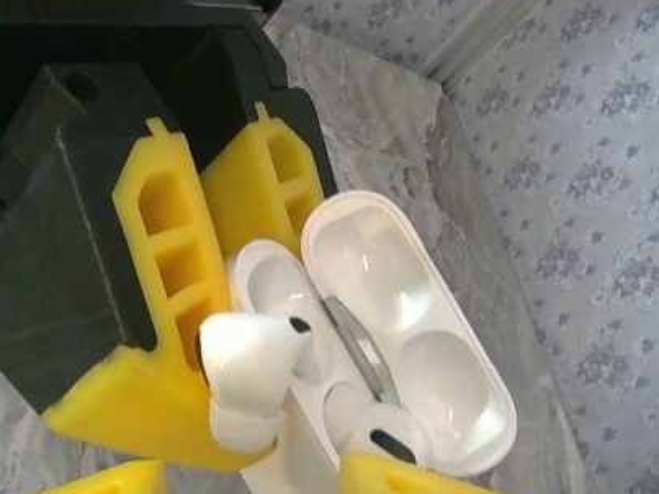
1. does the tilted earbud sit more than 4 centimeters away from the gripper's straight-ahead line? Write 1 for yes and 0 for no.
0
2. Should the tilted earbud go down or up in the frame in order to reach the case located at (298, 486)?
down
